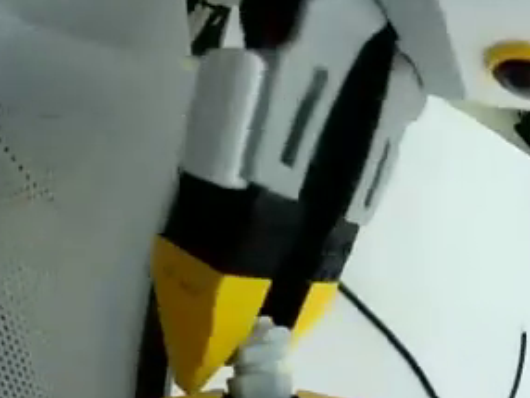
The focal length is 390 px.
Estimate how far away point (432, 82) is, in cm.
12.3
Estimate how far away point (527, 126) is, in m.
3.015
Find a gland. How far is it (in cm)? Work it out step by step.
Location: (264, 363)
Endpoints: (234, 371), (290, 367)
Span in pixels = sqrt((290 - 234)^2 + (371 - 367)^2) = 56 px
Physical span ≈ 1.7 cm
Distance from the camera = focal length * physical span / span in pixels = 390 * 1.7 / 56 = 11.8 cm
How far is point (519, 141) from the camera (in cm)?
298.0
